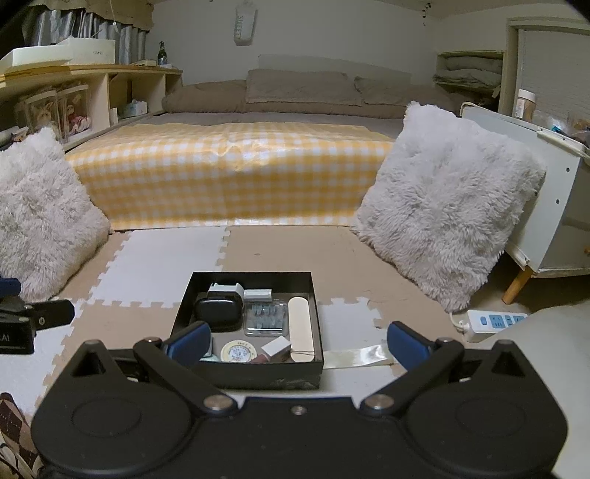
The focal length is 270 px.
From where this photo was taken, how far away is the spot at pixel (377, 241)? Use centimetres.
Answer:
60.2 centimetres.
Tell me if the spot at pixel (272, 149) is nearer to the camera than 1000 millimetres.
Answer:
yes
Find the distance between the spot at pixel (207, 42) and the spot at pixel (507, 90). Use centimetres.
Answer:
Roughly 202.9 centimetres in a straight line.
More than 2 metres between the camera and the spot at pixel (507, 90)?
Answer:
no
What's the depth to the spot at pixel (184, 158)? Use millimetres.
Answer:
About 574 millimetres.
